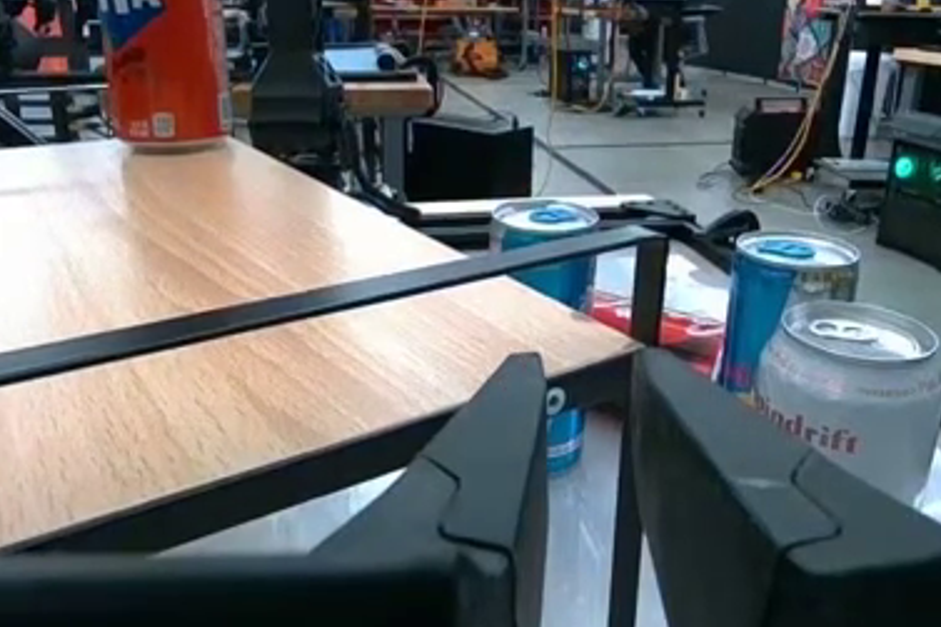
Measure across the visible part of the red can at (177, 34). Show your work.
Real size ≈ 6.5 cm
Edges: (102, 40), (224, 31)
Size in pixels = √((224 - 102)² + (40 - 31)²) = 122 px
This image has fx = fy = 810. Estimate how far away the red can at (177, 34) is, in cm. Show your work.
Depth = focal length × real size / size in pixels = 810 × 6.5 / 122 = 43.2 cm
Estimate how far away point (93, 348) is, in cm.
20.1
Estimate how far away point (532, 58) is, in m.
5.124
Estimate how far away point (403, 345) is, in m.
0.209
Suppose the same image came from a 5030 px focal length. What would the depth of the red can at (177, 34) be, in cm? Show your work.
Depth = focal length × real size / size in pixels = 5030 × 6.5 / 122 = 268.0 cm
